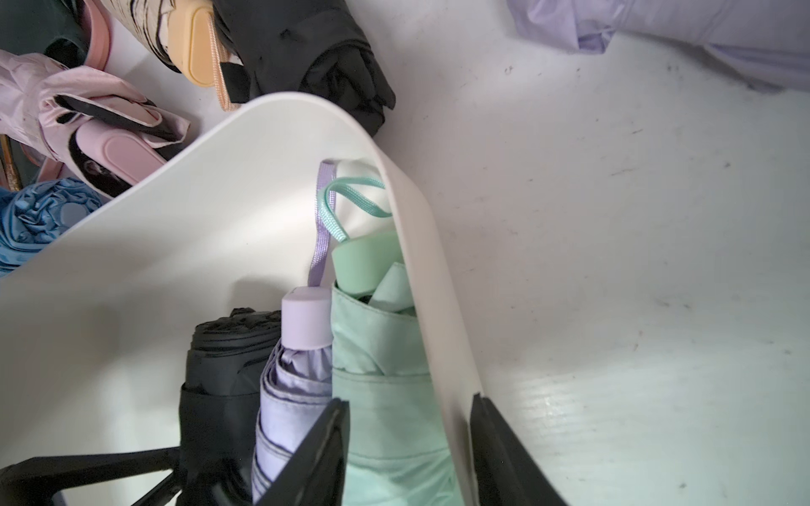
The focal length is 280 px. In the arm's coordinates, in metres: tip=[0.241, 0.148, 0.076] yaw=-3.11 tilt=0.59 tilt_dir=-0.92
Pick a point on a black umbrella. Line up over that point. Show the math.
Black umbrella: pixel (299, 43)
Spot straight below the gripper: (415, 401)
Error right in the image ≈ -0.058 m
Error up in the image ≈ 0.139 m
Image right, in the arm's axes = (cos(yaw), sin(yaw)) = (cos(-3.11), sin(-3.11)) = (-1.000, -0.032)
Image up, in the arm's axes = (-sin(yaw), cos(yaw)) = (0.032, -1.000)
Move = error right × image right + error up × image up = -0.058 × (-1.000, -0.032) + 0.139 × (0.032, -1.000) = (0.062, -0.137) m
Goal = tip + move = (0.241, 0.148) + (0.062, -0.137) = (0.303, 0.011) m
Length of the move = √(0.062² + (-0.137)²) = 0.150 m
Lined up to begin with (within 0.02 m)? 0.150 ≥ 0.02, so no
